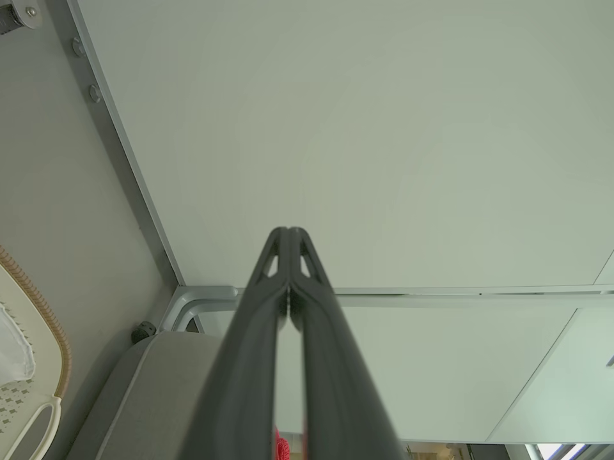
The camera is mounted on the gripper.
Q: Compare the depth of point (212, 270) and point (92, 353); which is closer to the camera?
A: point (92, 353)
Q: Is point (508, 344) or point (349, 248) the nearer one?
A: point (349, 248)
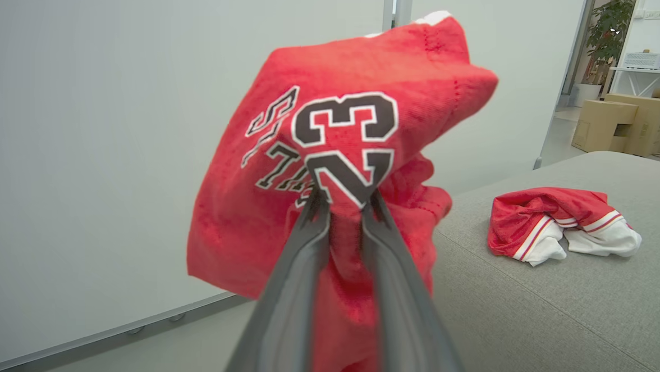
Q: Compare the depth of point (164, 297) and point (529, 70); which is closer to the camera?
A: point (164, 297)
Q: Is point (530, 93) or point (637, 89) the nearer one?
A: point (530, 93)
